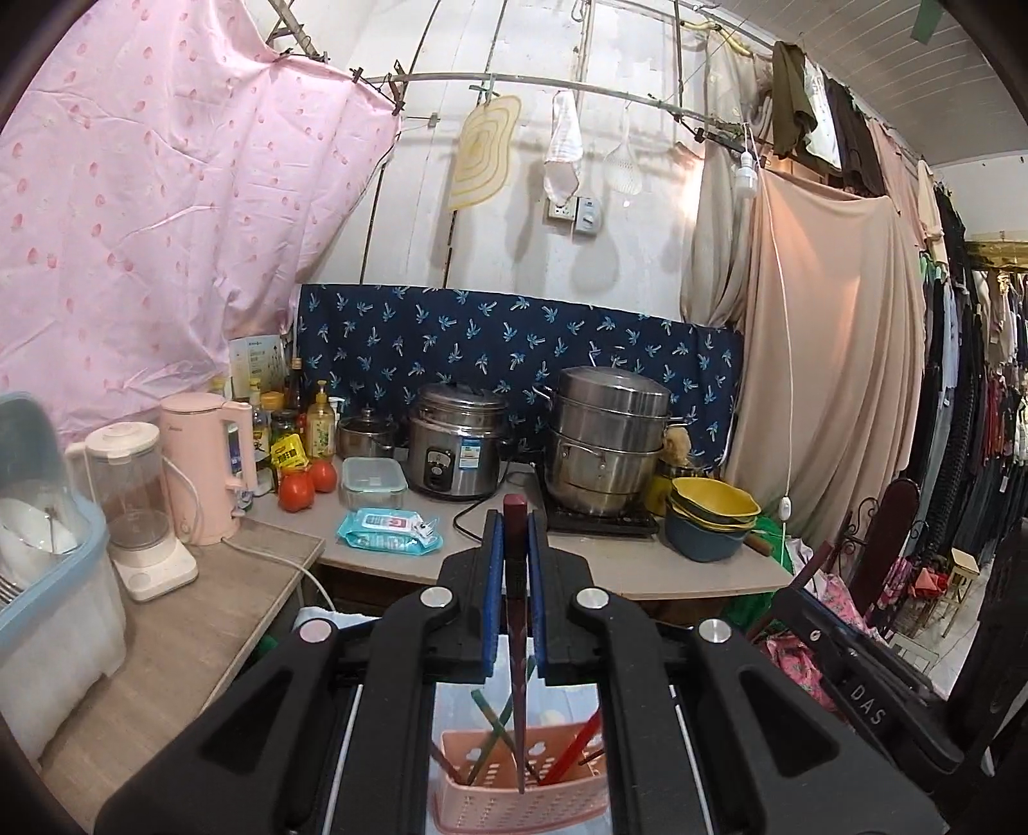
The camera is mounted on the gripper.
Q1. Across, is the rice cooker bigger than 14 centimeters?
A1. yes

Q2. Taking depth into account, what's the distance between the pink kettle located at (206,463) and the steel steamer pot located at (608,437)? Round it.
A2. 79 centimeters

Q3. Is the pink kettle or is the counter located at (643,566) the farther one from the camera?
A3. the counter

